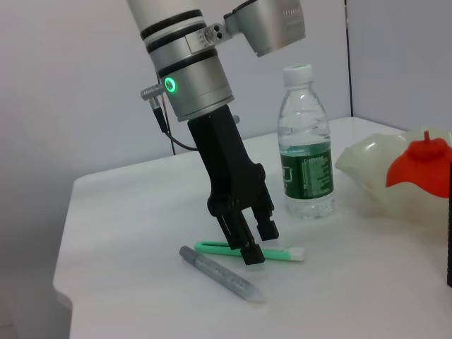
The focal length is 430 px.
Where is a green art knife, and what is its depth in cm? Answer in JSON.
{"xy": [277, 254], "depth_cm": 43.4}
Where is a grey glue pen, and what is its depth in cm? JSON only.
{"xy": [220, 273], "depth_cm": 41.3}
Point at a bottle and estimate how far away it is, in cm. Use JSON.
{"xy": [306, 145], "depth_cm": 47.8}
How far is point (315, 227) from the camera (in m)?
0.494
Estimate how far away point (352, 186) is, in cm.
58.9
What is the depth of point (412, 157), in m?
0.489
